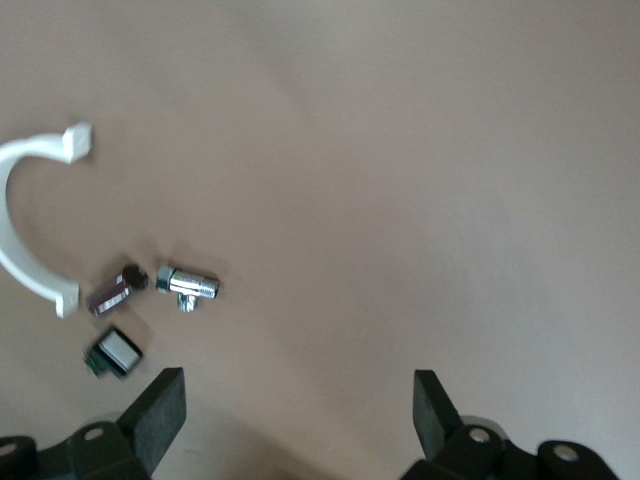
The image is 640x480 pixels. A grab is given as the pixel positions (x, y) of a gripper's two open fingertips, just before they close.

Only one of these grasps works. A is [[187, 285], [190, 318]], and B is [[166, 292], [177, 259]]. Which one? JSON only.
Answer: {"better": "B", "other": "finger_hits_object"}

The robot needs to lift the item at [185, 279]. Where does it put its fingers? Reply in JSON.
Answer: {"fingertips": [[156, 292], [231, 285]]}

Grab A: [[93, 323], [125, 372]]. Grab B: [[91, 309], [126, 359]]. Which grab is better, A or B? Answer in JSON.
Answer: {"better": "A", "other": "finger_hits_object"}

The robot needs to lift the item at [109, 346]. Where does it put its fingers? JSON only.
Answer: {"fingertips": [[88, 334], [141, 373]]}

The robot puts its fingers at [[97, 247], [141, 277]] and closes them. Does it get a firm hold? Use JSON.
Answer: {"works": false, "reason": "finger_hits_object"}

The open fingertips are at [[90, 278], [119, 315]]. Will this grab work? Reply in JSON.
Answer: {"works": true}

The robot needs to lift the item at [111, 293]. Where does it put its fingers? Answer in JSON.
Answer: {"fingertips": [[103, 270], [136, 303]]}

